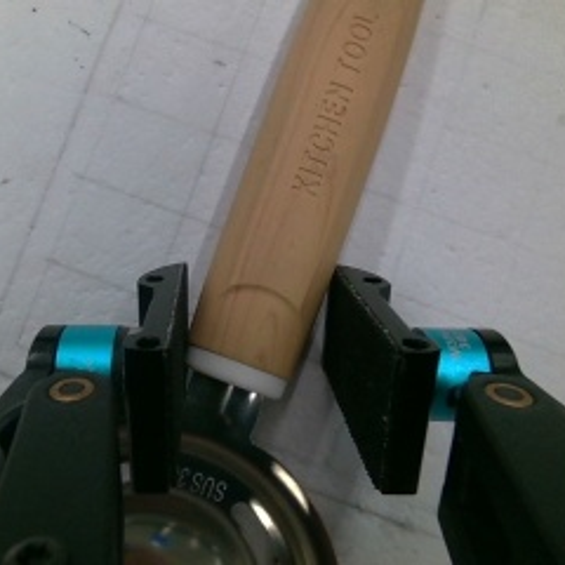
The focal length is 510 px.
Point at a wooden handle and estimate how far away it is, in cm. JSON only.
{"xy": [342, 67], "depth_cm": 9.6}
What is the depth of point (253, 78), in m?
0.114
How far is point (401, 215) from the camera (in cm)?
11.1
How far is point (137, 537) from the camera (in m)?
0.087
